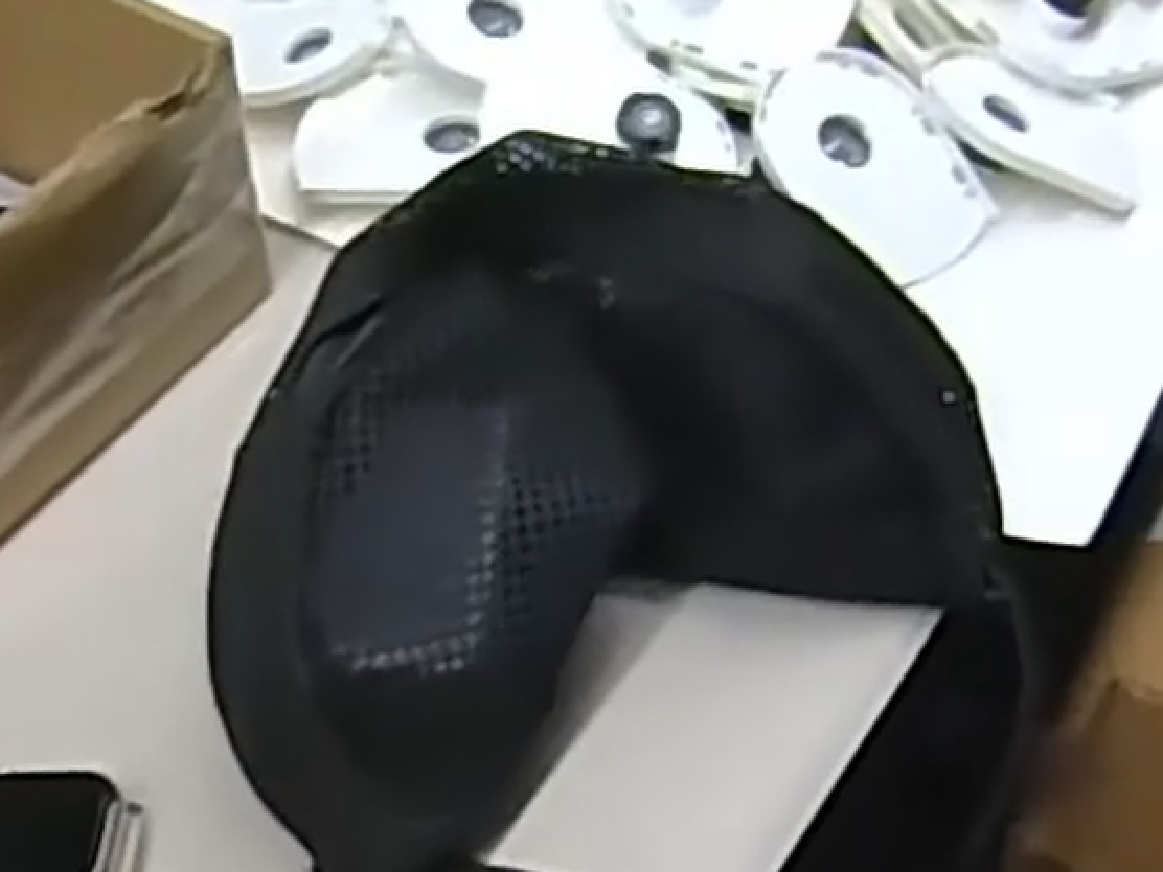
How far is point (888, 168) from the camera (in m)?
0.49
